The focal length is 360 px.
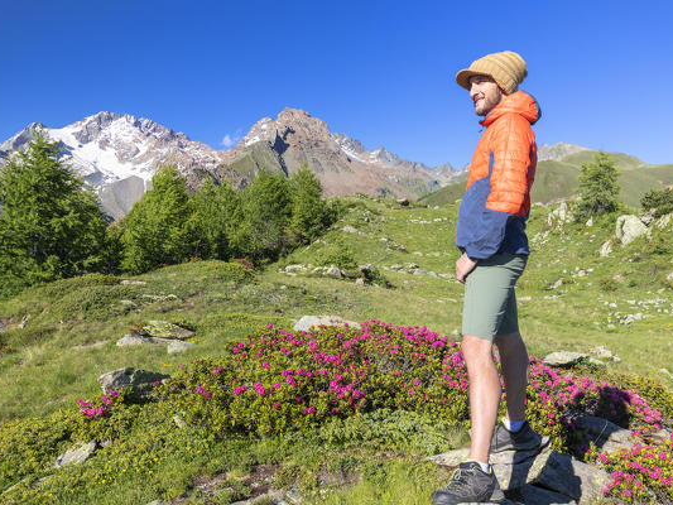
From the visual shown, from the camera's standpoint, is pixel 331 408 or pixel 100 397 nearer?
pixel 331 408

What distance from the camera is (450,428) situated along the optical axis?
18.2 feet

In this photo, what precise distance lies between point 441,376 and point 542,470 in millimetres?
2680

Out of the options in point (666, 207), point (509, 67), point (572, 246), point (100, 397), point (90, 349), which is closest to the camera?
point (509, 67)

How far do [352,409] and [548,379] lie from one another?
391cm

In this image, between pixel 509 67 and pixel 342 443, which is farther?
pixel 342 443

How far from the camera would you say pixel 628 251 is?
2626 centimetres

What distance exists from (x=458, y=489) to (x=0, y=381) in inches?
473

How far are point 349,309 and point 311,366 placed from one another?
40.1 feet

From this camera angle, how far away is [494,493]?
296 centimetres

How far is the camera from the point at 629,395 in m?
6.85

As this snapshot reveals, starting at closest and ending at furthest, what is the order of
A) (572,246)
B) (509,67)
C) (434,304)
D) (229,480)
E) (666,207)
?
(509,67)
(229,480)
(434,304)
(666,207)
(572,246)

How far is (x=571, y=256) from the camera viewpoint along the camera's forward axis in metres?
30.7

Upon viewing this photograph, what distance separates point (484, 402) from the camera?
3.01 m

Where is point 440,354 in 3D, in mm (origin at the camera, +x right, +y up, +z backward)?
(2189, -2146, -7494)

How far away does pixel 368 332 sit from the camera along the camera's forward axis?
8272mm

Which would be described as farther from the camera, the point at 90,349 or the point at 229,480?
the point at 90,349

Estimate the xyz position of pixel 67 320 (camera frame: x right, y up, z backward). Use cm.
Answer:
(-1099, -277, -1475)

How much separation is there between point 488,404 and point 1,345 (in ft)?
53.7

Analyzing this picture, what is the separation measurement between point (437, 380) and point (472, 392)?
3.49 meters

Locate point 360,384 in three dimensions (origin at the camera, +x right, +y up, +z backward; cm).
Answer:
(42, -229, -617)

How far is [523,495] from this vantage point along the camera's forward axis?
3.60 metres

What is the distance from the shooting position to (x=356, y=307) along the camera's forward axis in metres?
19.1
